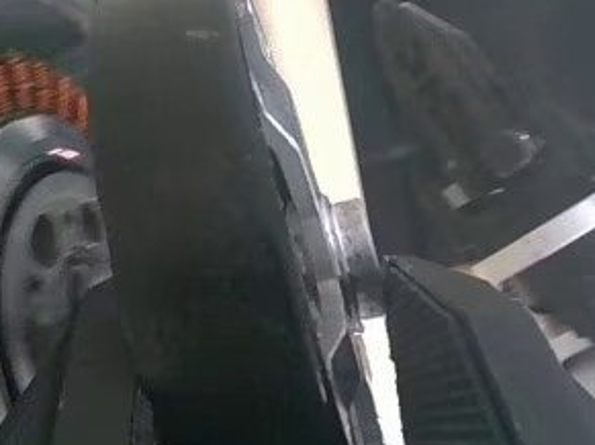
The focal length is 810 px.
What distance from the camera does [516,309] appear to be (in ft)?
0.273

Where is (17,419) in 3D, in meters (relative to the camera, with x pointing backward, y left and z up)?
(-0.070, 0.025, -0.018)

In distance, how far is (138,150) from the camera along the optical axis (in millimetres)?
70

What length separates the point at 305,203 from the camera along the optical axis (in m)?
0.107

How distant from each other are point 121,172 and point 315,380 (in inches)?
0.97

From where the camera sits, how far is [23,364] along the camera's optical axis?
3.72 inches

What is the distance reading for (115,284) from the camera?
6.8 centimetres

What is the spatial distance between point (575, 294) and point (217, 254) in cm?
23.1

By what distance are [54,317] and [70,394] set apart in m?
0.036

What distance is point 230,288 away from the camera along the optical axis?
6.8cm

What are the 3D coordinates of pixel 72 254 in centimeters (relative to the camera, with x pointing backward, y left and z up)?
(-11.3, 3.2, -0.5)

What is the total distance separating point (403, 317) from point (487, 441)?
0.085ft

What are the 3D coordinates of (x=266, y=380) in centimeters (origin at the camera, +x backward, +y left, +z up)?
(-6.9, 0.3, -1.3)

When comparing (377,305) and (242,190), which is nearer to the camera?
(242,190)

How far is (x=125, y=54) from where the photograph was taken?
0.074m

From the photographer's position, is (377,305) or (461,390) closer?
(461,390)

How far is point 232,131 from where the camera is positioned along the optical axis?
70mm

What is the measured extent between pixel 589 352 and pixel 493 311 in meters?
0.220

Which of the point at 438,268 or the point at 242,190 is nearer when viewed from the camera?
the point at 242,190

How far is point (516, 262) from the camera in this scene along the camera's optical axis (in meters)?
0.280
